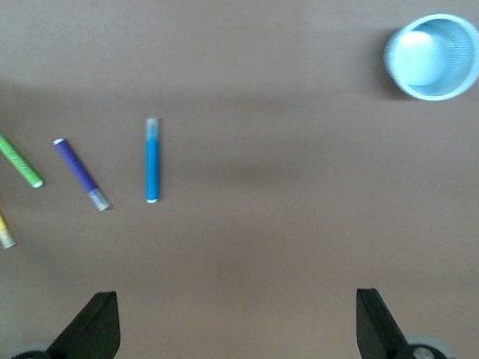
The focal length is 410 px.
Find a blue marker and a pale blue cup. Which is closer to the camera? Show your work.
Blue marker: at (61, 143), depth: about 63.0 cm
Pale blue cup: at (434, 56), depth: about 50.0 cm
Comparison: 50.0 < 63.0
Closer: pale blue cup
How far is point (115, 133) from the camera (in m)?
0.619
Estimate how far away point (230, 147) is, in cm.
58.8
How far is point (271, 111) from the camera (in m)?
0.564
